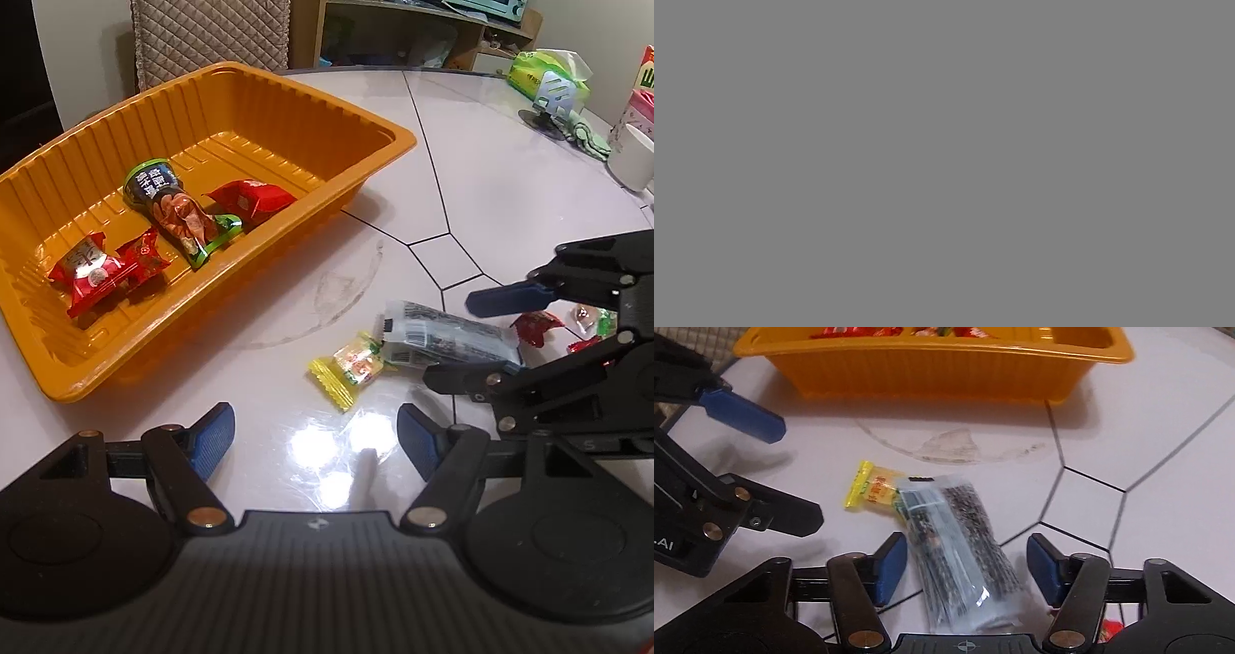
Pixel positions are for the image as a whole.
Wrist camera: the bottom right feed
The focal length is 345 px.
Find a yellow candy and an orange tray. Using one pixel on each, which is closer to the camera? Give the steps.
Yellow candy: pixel (873, 492), depth ≈ 19.2 cm
Orange tray: pixel (949, 375), depth ≈ 22.7 cm
Compare the depths: 19.2 < 22.7
Answer: yellow candy
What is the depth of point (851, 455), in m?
0.225
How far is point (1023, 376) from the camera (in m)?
0.223
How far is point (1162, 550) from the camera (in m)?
0.180
